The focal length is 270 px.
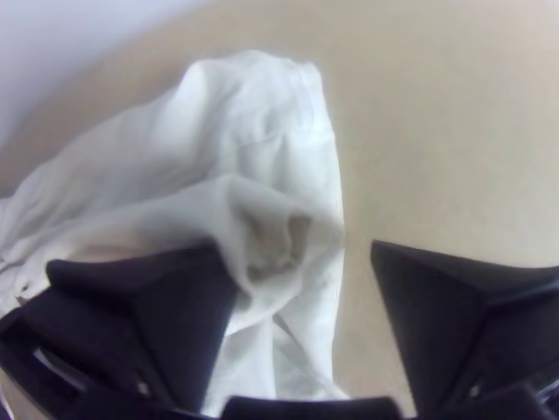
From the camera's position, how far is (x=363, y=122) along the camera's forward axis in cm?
13.8

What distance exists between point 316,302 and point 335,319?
0.014 m

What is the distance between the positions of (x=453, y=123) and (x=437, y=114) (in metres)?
0.011

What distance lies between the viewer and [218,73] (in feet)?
0.412

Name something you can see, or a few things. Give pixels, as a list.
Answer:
- cloth (171, 202)

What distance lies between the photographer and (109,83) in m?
0.219

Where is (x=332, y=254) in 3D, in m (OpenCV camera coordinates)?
(0.023, 0.020, 0.116)

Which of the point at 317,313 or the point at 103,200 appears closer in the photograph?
the point at 317,313

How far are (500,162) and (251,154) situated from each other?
0.138m

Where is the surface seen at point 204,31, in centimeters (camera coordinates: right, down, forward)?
(-7.4, -15.7, 19.6)

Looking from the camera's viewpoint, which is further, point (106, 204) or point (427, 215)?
point (106, 204)

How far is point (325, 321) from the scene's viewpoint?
10.9cm

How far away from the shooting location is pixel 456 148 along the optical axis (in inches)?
4.74

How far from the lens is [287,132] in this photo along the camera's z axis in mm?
119

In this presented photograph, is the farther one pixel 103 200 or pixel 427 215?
pixel 103 200

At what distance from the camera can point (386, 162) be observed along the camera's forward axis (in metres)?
0.130

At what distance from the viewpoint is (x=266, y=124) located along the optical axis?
0.393 ft

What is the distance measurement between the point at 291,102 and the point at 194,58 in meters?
0.126
